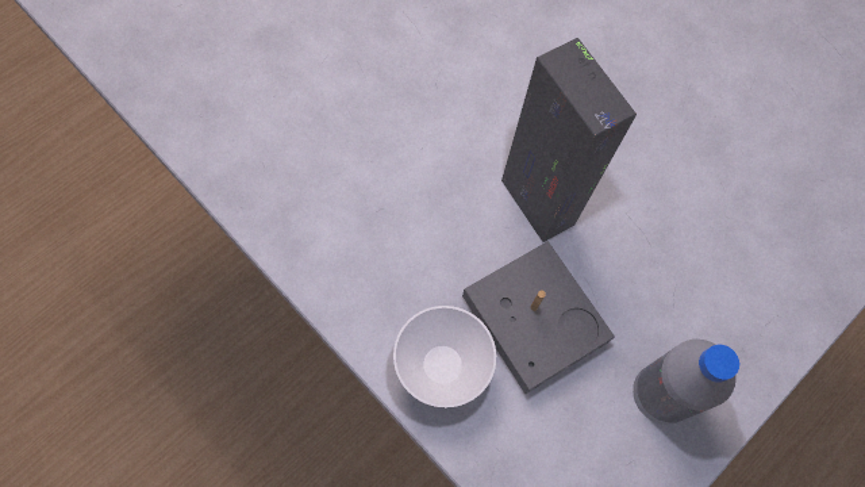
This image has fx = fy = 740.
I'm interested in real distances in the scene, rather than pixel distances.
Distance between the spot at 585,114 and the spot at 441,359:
302 mm
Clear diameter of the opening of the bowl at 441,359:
97 mm
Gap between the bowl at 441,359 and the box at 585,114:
127 mm
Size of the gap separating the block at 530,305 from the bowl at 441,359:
15 mm
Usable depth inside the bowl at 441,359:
43 mm
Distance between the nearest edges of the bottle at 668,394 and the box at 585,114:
171 mm
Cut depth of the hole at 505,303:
6 mm
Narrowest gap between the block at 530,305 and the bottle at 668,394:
43 mm
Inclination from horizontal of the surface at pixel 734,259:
0°
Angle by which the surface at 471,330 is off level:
58°
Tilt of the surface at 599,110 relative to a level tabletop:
0°
